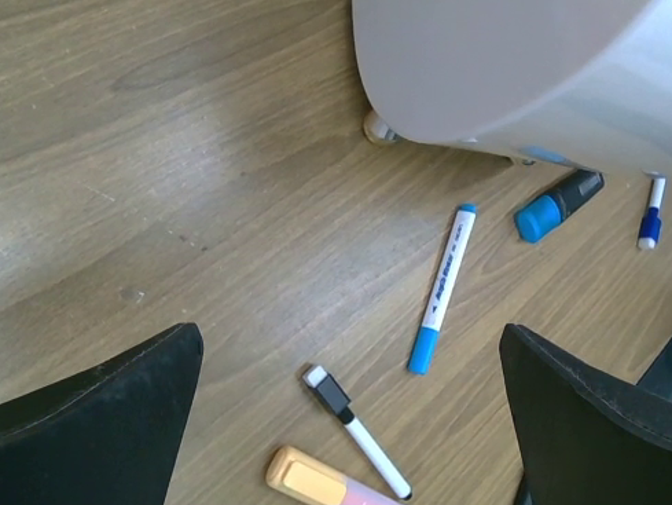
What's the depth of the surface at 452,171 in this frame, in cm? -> 37.9 centimeters
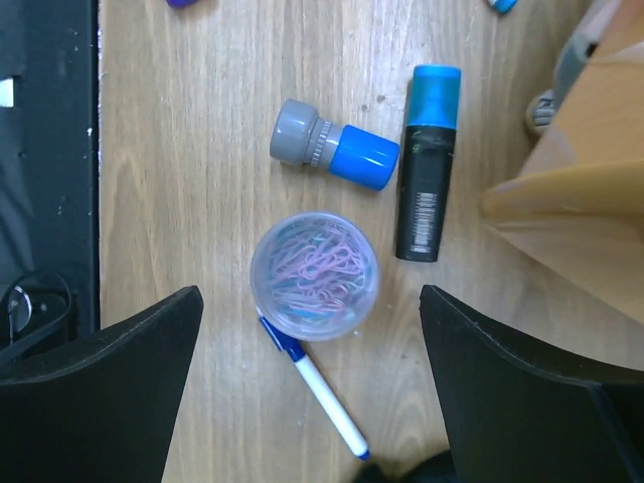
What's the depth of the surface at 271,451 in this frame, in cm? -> 23.9 centimeters
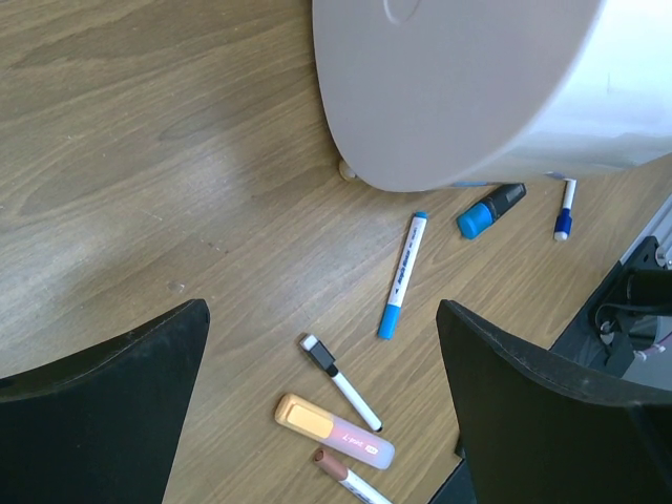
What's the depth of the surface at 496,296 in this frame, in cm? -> 44.5 centimeters
